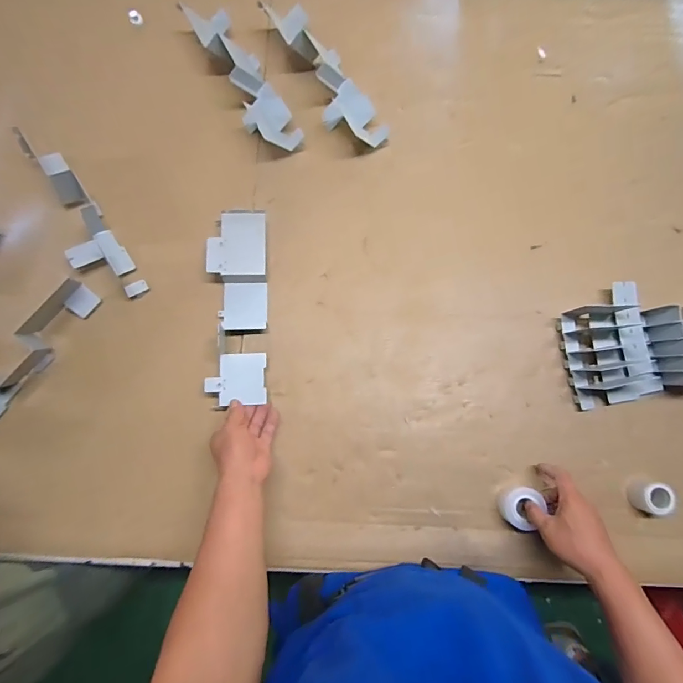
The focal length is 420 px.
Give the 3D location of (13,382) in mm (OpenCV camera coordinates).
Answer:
(-527, 66, 673)

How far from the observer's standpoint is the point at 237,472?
0.525 meters

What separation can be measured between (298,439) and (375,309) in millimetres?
248

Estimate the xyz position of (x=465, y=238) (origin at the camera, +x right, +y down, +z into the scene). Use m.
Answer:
(0.219, -0.182, 0.743)

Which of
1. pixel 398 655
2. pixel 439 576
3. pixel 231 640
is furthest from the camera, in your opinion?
pixel 439 576

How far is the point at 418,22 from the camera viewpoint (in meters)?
0.779

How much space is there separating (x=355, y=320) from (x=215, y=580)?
426 mm

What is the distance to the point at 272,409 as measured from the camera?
66.5cm

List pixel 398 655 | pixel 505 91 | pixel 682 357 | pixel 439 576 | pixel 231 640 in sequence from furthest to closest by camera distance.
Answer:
pixel 505 91
pixel 682 357
pixel 439 576
pixel 231 640
pixel 398 655

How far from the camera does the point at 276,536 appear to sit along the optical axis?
612mm

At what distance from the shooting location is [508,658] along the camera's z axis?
0.323m

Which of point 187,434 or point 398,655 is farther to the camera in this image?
point 187,434

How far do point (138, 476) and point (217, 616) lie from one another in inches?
13.35

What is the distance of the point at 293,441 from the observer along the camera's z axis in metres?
0.659

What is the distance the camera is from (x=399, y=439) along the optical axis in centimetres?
66.5

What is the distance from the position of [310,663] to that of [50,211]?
0.802m

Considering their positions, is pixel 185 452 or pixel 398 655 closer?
pixel 398 655

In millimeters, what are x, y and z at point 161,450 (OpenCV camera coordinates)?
(-285, 173, 664)

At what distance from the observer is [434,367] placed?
68.1 cm

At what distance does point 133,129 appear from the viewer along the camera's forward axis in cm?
80.7

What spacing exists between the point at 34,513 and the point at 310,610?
467 millimetres

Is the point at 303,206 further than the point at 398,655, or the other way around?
the point at 303,206

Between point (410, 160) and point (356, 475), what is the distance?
1.860 feet
